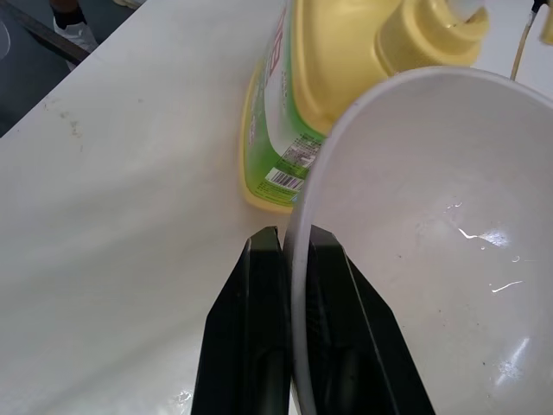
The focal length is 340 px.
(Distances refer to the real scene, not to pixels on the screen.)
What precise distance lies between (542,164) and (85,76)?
0.278 meters

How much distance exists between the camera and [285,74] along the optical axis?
6.04 inches

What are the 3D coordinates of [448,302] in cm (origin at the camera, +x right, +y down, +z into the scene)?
(7.2, 3.9, 13.7)

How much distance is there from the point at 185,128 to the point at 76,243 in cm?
11.0

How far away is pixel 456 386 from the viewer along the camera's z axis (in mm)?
130

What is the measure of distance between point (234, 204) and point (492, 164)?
0.549 feet

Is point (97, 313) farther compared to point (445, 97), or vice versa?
point (97, 313)

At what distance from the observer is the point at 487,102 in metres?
0.109

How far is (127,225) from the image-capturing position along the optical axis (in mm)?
229

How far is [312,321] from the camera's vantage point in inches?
2.66

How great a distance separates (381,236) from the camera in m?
0.134

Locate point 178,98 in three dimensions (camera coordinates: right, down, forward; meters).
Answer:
(-0.073, -0.085, 0.264)

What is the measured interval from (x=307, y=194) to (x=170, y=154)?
19.6 centimetres

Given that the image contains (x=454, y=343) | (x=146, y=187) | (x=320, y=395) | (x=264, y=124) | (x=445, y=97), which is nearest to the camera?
(x=320, y=395)

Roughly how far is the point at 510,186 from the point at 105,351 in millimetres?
230

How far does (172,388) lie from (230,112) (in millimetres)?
201

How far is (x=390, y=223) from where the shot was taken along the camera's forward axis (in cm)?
13.5

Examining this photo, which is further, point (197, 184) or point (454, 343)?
point (197, 184)

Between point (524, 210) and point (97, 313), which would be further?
point (97, 313)

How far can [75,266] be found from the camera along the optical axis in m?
0.213

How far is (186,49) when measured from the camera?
0.279 meters

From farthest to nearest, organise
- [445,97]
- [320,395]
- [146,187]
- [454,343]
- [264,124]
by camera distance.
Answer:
[146,187] → [264,124] → [454,343] → [445,97] → [320,395]

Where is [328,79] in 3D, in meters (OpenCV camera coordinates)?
(0.022, -0.049, 0.132)
